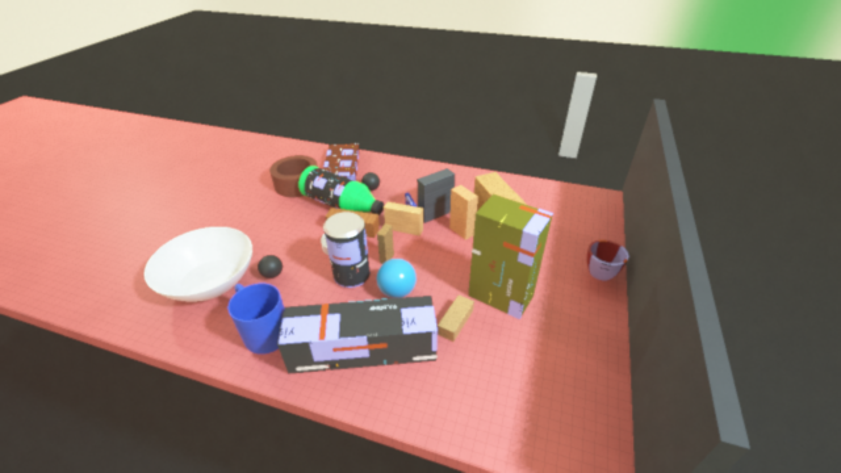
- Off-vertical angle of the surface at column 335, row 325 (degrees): 90
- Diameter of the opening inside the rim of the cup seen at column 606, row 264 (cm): 5.8
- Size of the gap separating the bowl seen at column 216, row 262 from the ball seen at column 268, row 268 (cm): 1.4
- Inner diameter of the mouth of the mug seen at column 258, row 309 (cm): 7.1
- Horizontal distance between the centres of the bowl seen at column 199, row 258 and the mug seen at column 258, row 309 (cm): 18.2
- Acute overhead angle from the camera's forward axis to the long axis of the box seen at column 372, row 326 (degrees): 85
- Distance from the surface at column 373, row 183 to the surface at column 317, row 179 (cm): 12.4
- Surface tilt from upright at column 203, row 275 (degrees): 90
